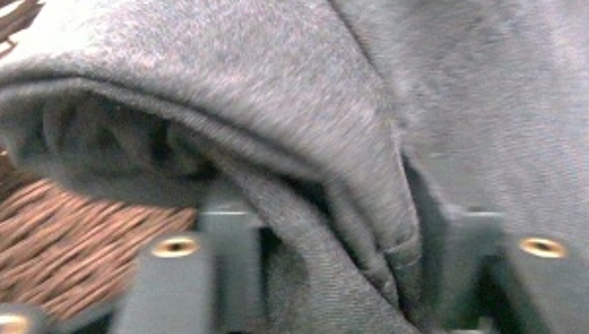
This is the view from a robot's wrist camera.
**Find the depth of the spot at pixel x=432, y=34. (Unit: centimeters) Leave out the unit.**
11.3

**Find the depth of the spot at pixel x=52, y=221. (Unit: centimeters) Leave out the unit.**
20.0

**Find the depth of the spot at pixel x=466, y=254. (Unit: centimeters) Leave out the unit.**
7.4

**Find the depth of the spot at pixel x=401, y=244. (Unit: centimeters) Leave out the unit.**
8.2

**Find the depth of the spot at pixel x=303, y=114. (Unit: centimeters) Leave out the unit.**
8.0

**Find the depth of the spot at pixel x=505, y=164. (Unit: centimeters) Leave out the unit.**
11.8

